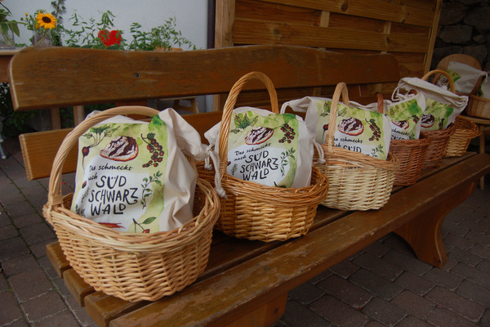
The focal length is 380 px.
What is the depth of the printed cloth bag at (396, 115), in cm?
165.2
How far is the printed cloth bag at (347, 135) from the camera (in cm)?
137.5
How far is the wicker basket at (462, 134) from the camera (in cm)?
218.0
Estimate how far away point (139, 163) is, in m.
0.857
